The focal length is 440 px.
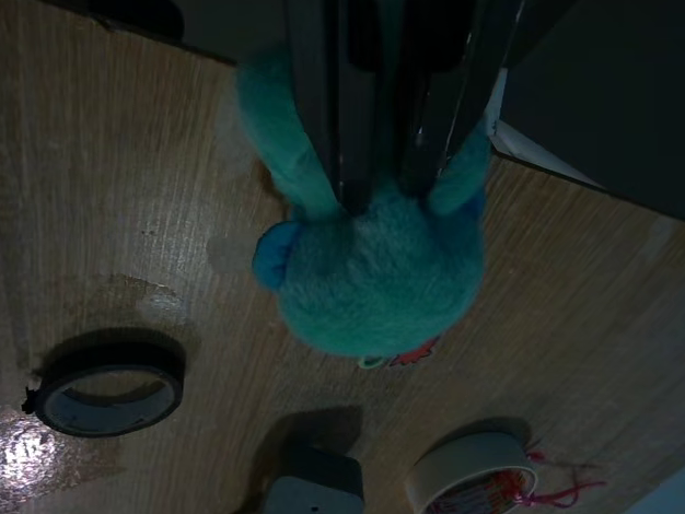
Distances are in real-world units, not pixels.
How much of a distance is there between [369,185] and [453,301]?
3.8 cm

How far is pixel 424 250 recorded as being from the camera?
9.8cm

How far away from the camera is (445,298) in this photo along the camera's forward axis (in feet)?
0.345

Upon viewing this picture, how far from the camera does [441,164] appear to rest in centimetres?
8.6

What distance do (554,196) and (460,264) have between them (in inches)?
4.27

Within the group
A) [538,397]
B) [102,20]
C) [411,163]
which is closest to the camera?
[411,163]

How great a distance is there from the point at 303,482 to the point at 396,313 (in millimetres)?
164

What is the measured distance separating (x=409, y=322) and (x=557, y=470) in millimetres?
361

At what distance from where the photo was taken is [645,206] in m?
0.209

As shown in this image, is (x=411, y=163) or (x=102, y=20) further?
(x=102, y=20)

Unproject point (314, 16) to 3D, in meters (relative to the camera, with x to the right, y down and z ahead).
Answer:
(-0.004, -0.034, 0.061)

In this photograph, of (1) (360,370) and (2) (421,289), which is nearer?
(2) (421,289)

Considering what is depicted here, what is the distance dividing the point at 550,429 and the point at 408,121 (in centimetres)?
32.6

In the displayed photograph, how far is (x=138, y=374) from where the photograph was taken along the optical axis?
7.73 inches

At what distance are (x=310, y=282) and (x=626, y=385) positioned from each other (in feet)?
1.033

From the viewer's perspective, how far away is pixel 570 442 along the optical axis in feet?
1.138

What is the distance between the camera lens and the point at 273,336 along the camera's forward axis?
0.201 metres

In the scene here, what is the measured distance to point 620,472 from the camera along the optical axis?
1.393 ft

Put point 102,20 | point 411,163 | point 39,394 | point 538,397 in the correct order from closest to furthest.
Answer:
point 411,163, point 102,20, point 39,394, point 538,397

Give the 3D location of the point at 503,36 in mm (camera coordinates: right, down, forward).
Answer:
(23, -32, 63)

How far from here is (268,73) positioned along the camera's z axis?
9.1 centimetres

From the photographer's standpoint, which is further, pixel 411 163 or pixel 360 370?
pixel 360 370

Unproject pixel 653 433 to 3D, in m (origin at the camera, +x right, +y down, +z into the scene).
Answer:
(0.281, 0.160, 0.386)
